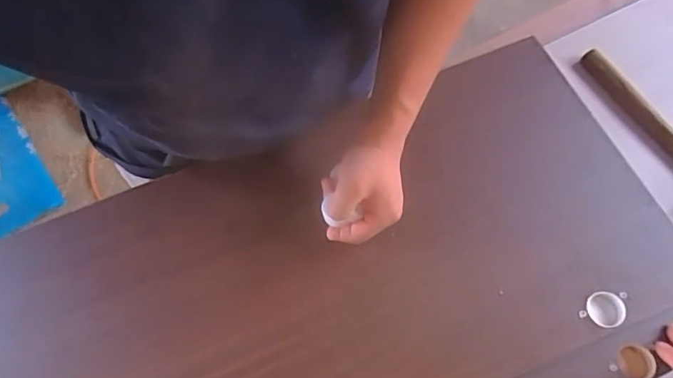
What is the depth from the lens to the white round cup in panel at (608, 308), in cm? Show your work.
Edge pixels: (584, 310), (627, 310)
Actual size across the line of sight ≈ 4.4 cm
Size in the image = 627 - 584 = 43 px
Focal length ≈ 490 px
Distance from the camera = focal length × actual size / size in the image = 490 × 4.4 / 43 = 50.1 cm
